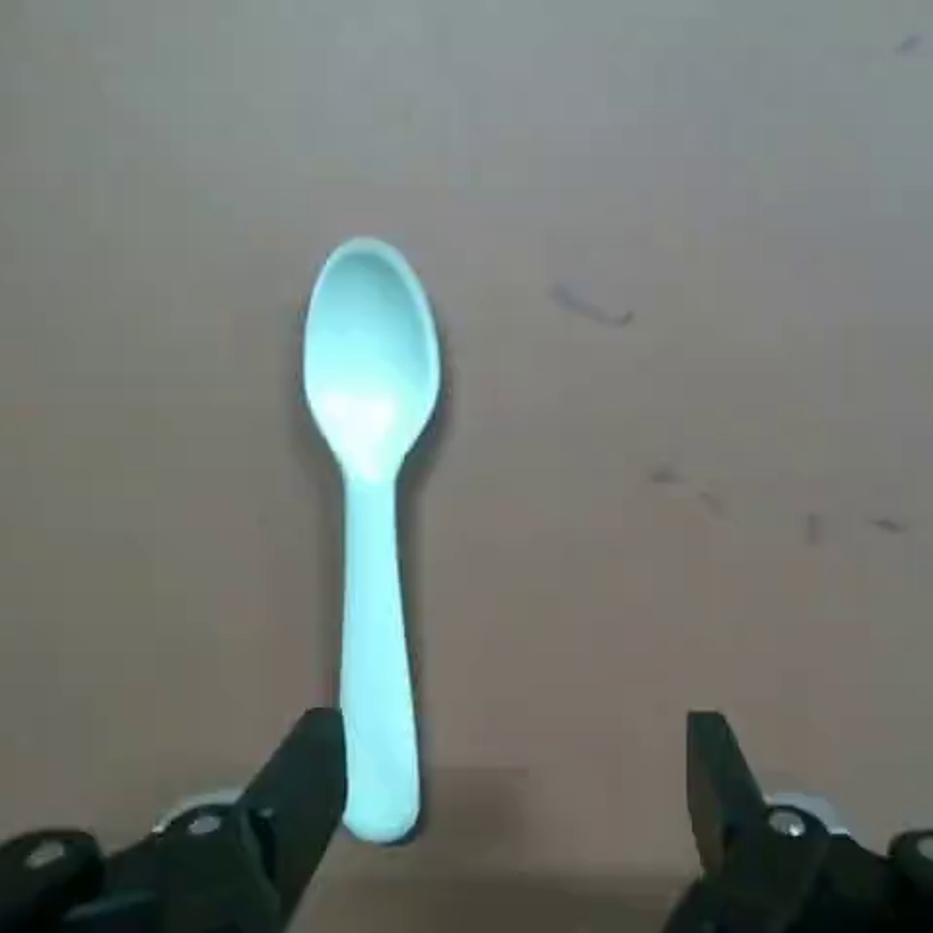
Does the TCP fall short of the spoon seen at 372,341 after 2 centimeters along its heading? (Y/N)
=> Y.
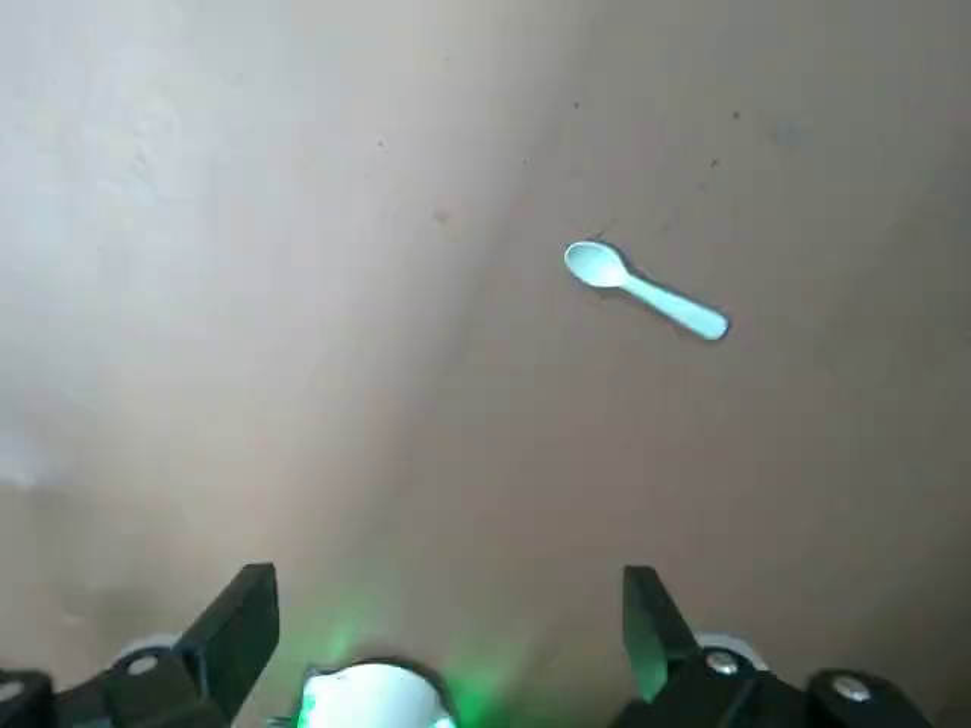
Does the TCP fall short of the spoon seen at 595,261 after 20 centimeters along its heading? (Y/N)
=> Y.
